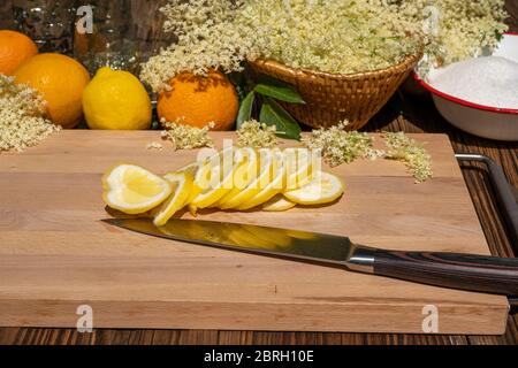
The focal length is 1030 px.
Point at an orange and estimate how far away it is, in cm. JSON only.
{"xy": [199, 101], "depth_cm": 99.4}
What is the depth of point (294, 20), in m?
1.008
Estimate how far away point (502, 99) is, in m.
1.006
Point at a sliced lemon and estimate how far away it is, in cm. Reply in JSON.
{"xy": [134, 189], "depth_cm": 90.2}
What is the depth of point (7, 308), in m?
0.835
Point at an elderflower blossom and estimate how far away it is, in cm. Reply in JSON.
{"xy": [342, 145], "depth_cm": 97.4}
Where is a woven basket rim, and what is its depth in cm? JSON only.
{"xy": [336, 76], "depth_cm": 96.6}
